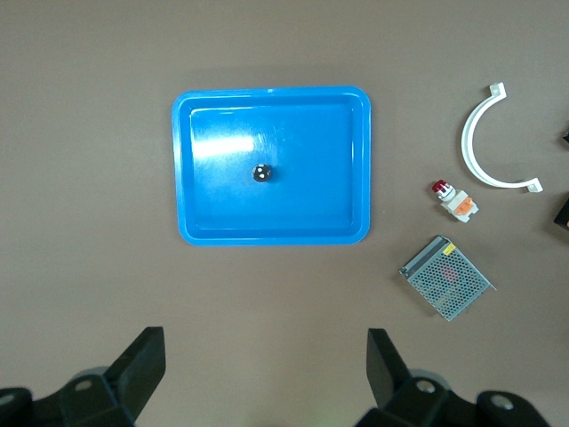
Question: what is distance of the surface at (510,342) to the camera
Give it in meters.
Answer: From the viewpoint of this photo, the surface at (510,342) is 0.646m away.

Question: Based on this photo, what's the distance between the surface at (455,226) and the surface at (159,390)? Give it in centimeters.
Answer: In the real scene, the surface at (455,226) and the surface at (159,390) are separated by 65.1cm, point to point.

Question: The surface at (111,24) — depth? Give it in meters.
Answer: From the viewpoint of this photo, the surface at (111,24) is 0.589m away.

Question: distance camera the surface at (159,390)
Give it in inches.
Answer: Measured from the camera, the surface at (159,390) is 26.8in away.

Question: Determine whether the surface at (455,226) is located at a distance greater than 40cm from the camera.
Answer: yes

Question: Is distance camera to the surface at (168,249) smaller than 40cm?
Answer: no

